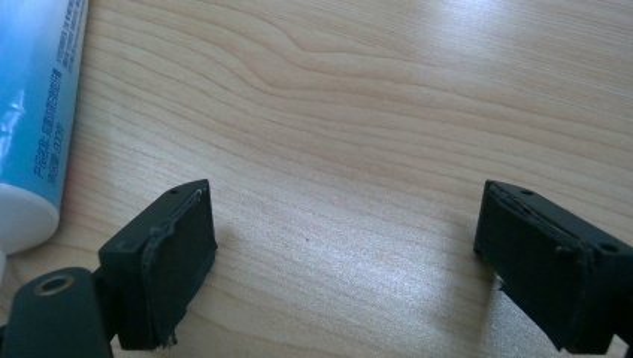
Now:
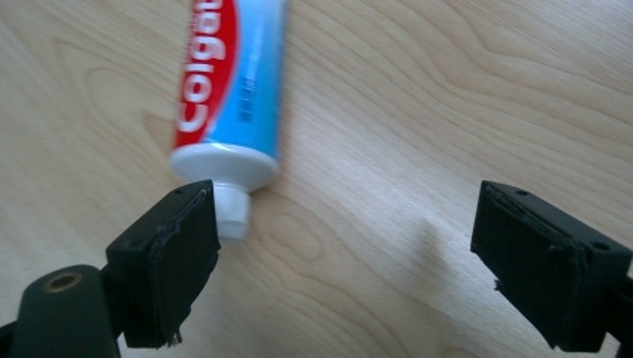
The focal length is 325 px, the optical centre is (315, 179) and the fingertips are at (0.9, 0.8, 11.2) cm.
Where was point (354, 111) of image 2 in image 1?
[166, 132]
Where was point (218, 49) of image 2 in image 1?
out of view
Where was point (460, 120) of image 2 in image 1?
[284, 118]
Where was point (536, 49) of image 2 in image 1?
[351, 43]
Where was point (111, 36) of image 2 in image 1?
out of view
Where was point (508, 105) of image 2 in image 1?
[332, 95]
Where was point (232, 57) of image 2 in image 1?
out of view
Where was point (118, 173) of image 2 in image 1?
out of view
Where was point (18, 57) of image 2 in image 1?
out of view
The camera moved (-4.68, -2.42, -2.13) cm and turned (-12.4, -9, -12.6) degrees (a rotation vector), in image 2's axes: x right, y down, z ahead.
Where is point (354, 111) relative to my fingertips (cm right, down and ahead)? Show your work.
In image 1: (166, 132)
Lens distortion: small
Corrected for the turn = (166, 132) rotated by (12.4, 9, 12.6) degrees = (238, 35)
Parallax in x = 238 − 354 = -116 px
Pixels from centre = 238 − 315 = -77 px
Depth = (focal length × move right − pixels from centre × move ahead) ÷ parallax = (325 × (-4.68) − (-77) × (-2.13)) ÷ (-116) = (-1521 − 164.01) ÷ (-116) = -1685.01 ÷ (-116) = 14.5 cm
Right of the camera = (x − centre x) × depth ÷ focal length = (354 − 315) × 14.5 ÷ 325 = 1.7 cm
Down from the camera = (y − centre y) × depth ÷ focal length = (111 − 179) × 14.5 ÷ 325 = -3.0 cm
Offset = (right, down, depth) − fingertips = (1.7, -3.0, 14.5) − (0.9, 0.8, 11.2) = (0.8, -3.8, 3.3) cm
Would closing now pinch that exact spot? no
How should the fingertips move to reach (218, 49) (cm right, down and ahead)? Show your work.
In image 1: out of view, so can't triangulate
Depth ≈ 11.9 cm
Right of the camera = (x − centre x) × depth ÷ focal length = (218 − 315) × 11.9 ÷ 325 = -3.6 cm
Down from the camera = (y − centre y) × depth ÷ focal length = (49 − 179) × 11.9 ÷ 325 = -4.8 cm
Offset = (right, down, depth) − fingertips = (-3.6, -4.8, 11.9) − (0.9, 0.8, 11.2) = (-4.5, -5.6, 0.7) cm
Would closing now pinch that exact spot? no
